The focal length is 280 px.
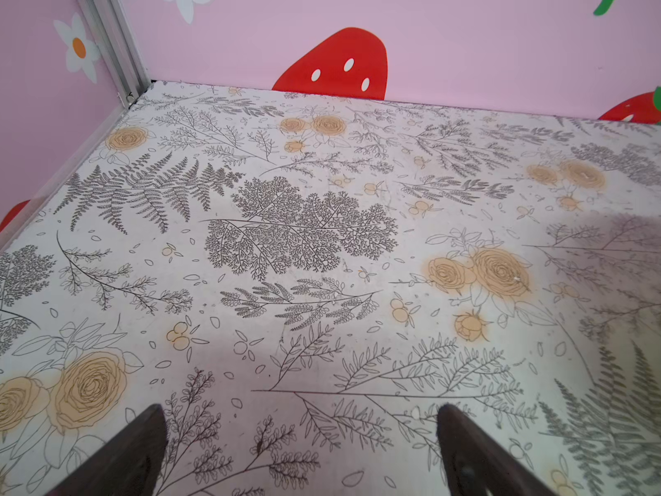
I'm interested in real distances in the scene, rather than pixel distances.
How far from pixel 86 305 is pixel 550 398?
0.289 meters

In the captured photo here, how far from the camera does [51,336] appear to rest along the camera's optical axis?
0.155 metres

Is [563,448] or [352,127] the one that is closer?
[563,448]

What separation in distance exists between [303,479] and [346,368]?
0.055 metres

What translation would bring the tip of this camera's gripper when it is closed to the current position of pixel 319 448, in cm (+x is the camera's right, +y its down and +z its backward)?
(0.4, 4.2, -4.7)

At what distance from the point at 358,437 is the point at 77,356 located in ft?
0.556

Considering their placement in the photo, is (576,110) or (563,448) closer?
(563,448)

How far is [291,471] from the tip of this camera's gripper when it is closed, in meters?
0.064

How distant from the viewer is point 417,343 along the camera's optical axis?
0.176 metres

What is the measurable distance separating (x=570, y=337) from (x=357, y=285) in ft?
0.443

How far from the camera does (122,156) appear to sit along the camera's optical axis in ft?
0.845

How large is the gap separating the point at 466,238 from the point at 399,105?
7.58 inches

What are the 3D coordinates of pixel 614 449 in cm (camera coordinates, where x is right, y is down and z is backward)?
(14.5, 9.6, -15.3)

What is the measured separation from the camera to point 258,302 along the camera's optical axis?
182mm

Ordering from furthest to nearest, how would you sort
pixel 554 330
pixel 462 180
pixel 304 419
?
1. pixel 462 180
2. pixel 554 330
3. pixel 304 419

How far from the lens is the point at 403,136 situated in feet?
1.010

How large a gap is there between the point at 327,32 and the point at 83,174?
302 mm

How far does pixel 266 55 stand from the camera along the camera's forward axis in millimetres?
357

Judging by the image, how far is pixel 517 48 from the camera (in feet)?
1.145

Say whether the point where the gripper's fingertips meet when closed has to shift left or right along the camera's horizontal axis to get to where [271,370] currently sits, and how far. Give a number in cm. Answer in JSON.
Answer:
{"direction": "left", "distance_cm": 2.6}

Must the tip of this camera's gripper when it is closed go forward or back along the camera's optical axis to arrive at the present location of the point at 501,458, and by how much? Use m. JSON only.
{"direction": "back", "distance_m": 0.021}

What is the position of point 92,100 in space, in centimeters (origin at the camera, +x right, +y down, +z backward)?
(-28.8, -16.7, -31.5)

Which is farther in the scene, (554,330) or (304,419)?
(554,330)

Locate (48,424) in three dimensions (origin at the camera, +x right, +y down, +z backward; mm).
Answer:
(-150, 88, -130)

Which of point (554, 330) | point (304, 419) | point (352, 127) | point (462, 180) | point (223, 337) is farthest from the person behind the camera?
point (352, 127)

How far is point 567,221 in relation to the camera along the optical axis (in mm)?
249

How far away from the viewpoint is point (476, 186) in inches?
10.52
